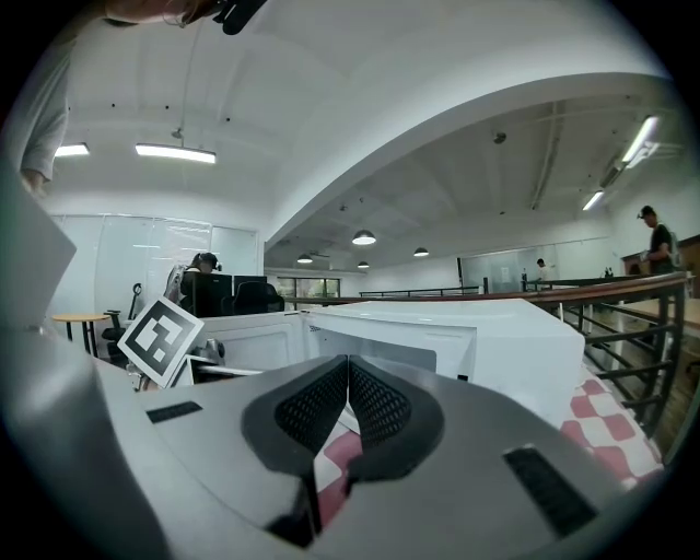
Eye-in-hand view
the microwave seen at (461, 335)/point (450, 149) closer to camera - the microwave seen at (461, 335)
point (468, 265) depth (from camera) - 16.5 ft
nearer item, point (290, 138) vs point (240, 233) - point (290, 138)
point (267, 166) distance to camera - 9.2 ft
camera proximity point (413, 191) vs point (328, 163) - point (328, 163)
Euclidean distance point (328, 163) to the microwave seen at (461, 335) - 6.8 ft
